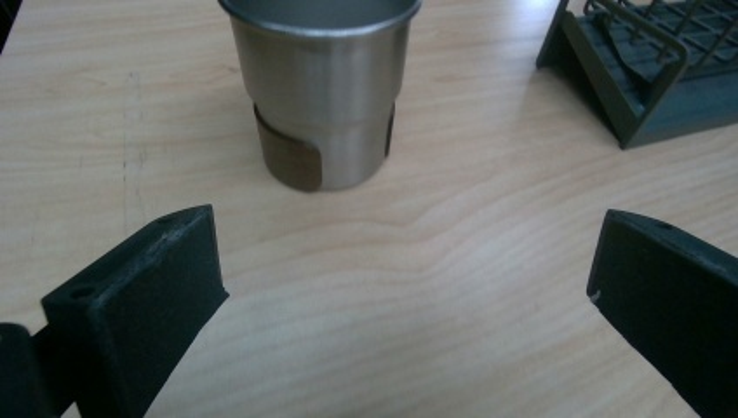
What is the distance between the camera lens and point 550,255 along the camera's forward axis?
0.580 feet

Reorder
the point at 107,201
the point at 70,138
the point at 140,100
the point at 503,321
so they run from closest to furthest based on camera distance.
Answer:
the point at 503,321 < the point at 107,201 < the point at 70,138 < the point at 140,100

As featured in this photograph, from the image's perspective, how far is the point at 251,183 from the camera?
19.3 cm

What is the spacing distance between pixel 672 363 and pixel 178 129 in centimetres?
23.3

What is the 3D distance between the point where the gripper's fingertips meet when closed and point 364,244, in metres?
0.063

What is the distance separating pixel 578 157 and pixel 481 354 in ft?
0.449

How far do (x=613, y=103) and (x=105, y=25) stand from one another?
36.0 centimetres

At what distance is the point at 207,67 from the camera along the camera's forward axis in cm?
25.6

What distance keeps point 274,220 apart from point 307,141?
0.042 meters

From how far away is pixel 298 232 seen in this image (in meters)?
0.177

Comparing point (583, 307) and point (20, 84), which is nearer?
point (583, 307)

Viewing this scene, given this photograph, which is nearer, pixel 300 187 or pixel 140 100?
pixel 300 187

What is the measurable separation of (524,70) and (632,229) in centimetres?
23.5

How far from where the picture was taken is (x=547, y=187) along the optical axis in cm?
20.2

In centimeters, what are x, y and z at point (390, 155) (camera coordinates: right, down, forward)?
(1.2, -3.0, 21.1)

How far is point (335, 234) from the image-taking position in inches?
6.98

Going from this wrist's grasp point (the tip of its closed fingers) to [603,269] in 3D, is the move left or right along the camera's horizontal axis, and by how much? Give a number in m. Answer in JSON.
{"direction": "right", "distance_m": 0.041}

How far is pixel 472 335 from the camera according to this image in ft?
0.499

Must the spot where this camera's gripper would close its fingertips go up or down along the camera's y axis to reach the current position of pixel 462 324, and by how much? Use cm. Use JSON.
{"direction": "down", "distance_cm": 4.0}

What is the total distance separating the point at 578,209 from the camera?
19.4 cm

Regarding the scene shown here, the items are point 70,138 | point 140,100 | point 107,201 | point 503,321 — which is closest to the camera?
point 503,321

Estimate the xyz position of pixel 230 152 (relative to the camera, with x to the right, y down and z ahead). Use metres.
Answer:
(-0.076, -0.031, 0.207)

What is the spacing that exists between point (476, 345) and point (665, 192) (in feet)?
0.481

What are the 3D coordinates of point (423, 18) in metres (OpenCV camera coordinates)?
(0.046, -0.161, 0.318)

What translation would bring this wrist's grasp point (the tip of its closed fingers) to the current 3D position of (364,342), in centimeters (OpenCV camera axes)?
(-1.1, 4.5, 3.4)

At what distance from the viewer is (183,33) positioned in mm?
281

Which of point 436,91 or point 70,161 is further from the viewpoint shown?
point 436,91
